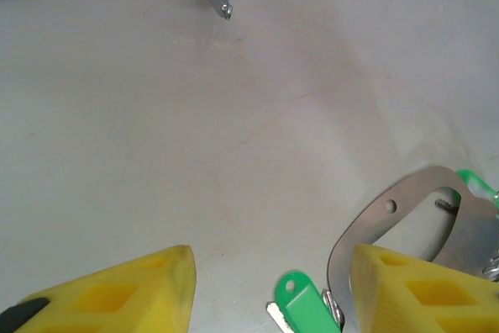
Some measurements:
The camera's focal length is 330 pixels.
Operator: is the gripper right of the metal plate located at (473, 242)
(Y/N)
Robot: N
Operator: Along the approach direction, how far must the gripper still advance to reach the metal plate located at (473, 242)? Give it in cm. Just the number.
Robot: 10.3
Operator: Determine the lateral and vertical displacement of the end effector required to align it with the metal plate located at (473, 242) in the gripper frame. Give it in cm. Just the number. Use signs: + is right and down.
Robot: 13.8, 8.9
